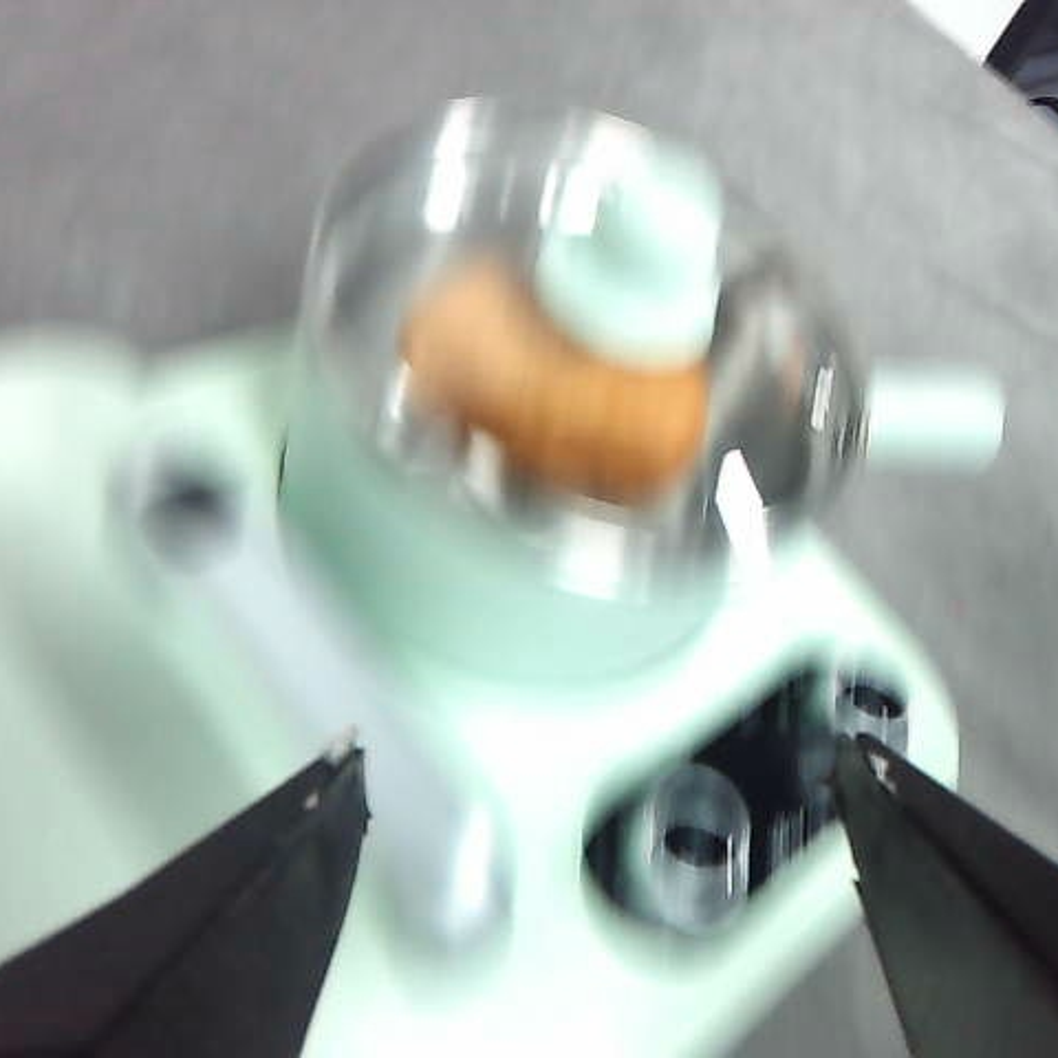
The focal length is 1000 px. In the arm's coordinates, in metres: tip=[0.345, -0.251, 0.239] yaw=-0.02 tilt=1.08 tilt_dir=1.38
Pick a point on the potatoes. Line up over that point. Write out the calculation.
Potatoes: pixel (556, 395)
Where the gripper would land: (439, 1028)
Offset right in the image ≈ 0.006 m
Offset up in the image ≈ 0.141 m
Image right, in the arm's axes = (cos(yaw), sin(yaw)) = (cos(-0.02), sin(-0.02)) = (1.000, -0.020)
Image up, in the arm's axes = (-sin(yaw), cos(yaw)) = (0.020, 1.000)
Move = offset right × image right + offset up × image up = 0.006 × (1.000, -0.020) + 0.141 × (0.020, 1.000) = (0.009, 0.141) m
Target = tip + move = (0.345, -0.251) + (0.009, 0.141) = (0.354, -0.110) m
Length of the move = √(0.009² + 0.141²) = 0.141 m
Lined up before moving (within 0.02 m)? 0.141 ≥ 0.02, so no
